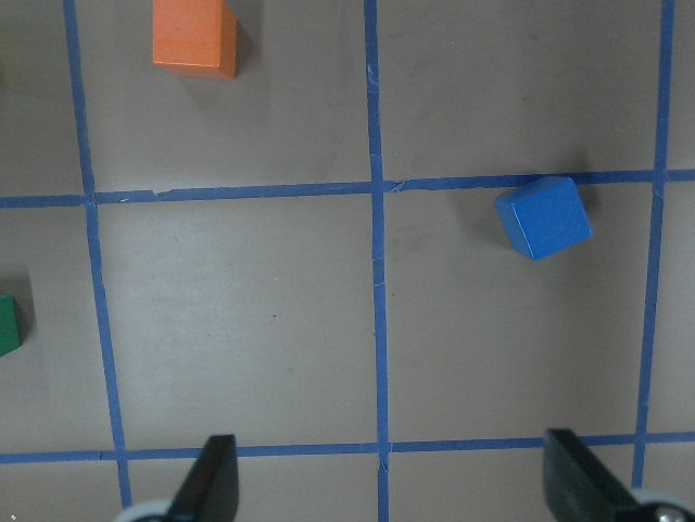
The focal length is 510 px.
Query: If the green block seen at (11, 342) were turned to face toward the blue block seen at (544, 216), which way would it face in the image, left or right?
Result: right
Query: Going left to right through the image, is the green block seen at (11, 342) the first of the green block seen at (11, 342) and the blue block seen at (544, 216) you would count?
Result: yes
